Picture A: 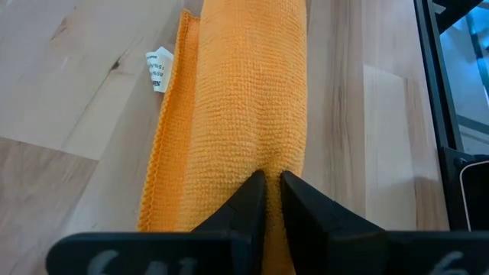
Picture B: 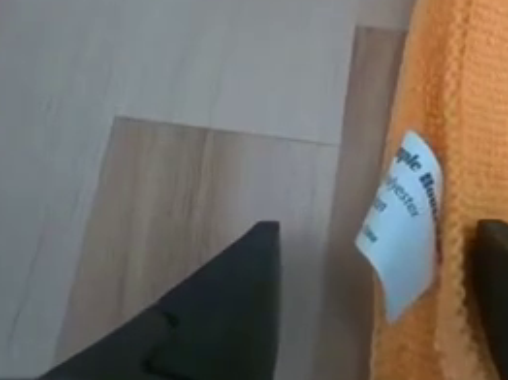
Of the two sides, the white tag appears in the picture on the right.
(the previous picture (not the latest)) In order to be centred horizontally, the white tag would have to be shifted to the right.
